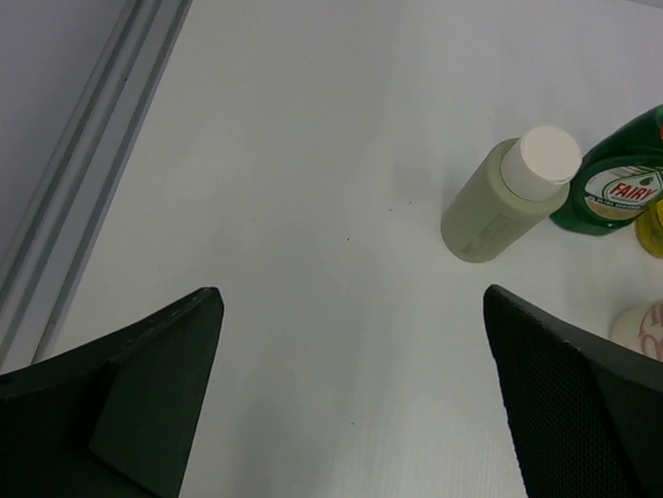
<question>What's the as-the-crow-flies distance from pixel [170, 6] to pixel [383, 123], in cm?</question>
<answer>Roughly 31.3 centimetres.</answer>
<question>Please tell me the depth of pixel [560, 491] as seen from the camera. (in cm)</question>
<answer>About 9.2 centimetres.</answer>
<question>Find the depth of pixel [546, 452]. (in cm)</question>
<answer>Close to 9.8 centimetres.</answer>
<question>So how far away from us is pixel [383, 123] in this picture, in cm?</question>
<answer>That's 49.9 centimetres.</answer>
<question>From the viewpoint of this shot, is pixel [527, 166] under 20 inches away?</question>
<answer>Yep.</answer>
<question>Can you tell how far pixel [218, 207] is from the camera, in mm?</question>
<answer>Pixel [218, 207] sits about 447 millimetres away.</answer>
